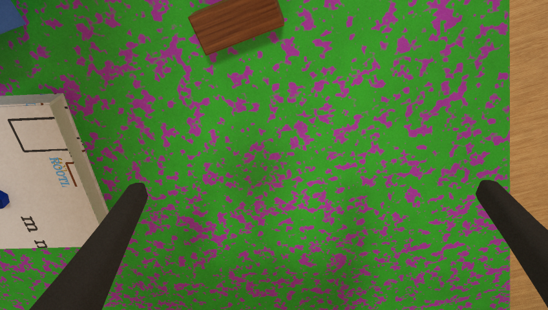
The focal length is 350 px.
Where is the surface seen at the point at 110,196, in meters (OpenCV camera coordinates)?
(-0.126, 0.032, 0.274)

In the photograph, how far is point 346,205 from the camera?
0.274 m

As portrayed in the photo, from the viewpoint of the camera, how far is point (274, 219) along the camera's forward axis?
0.929 ft

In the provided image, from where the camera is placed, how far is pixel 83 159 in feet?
0.831

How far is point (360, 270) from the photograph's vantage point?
312mm

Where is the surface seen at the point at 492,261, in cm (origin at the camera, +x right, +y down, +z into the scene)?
(18.5, 9.0, 30.2)

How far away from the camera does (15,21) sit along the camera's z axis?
0.201 m

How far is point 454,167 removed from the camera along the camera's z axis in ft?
0.832

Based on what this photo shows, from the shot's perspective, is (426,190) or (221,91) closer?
(221,91)

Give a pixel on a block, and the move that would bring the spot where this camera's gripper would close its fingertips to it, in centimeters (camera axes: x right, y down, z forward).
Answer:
(234,22), offset (-3.2, -8.0, 8.1)

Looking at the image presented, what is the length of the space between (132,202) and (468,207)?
0.258m

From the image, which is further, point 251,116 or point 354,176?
point 354,176

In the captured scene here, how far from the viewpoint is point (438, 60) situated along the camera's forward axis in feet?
0.702

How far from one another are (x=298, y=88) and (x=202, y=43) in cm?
6.6

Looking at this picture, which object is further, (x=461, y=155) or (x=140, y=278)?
(x=140, y=278)

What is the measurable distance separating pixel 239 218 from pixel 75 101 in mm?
143

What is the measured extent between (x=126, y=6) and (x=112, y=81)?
0.048 m

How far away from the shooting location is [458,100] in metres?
0.227
